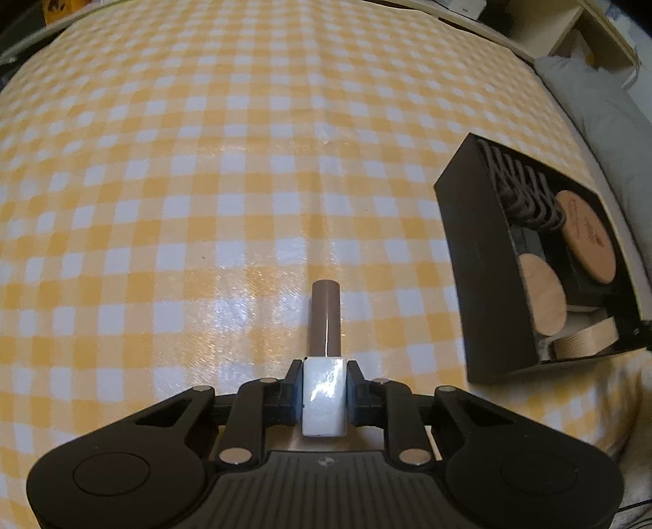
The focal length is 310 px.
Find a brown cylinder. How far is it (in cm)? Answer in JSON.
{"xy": [326, 320], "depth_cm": 15.1}
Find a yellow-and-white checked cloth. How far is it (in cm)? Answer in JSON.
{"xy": [203, 183], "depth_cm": 19.2}
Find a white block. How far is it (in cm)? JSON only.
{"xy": [324, 400], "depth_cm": 13.0}
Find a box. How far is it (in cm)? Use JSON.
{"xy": [481, 260], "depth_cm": 18.5}
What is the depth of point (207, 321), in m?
0.164
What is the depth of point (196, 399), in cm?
8.9
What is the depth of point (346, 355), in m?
0.177
